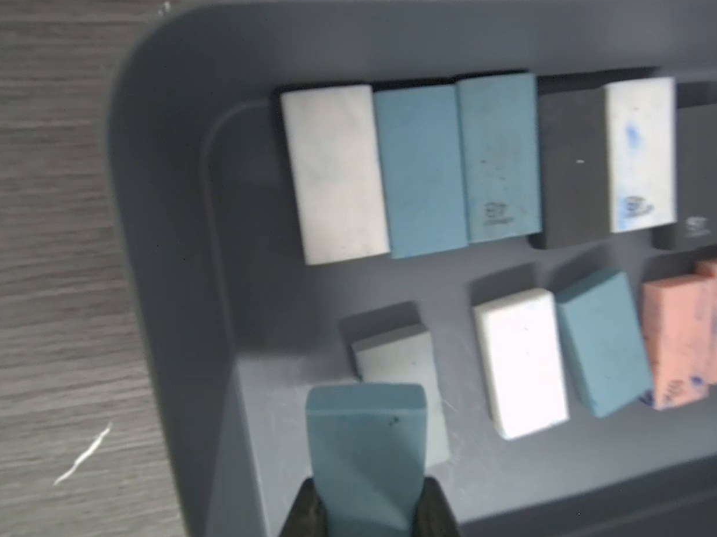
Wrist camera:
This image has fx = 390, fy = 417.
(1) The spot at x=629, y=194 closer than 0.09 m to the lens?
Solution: nope
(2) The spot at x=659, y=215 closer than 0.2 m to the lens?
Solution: yep
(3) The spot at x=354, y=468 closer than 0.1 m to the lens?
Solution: yep
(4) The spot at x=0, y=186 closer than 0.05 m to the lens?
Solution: nope
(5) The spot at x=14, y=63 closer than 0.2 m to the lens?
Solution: yep
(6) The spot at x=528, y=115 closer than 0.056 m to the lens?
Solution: nope
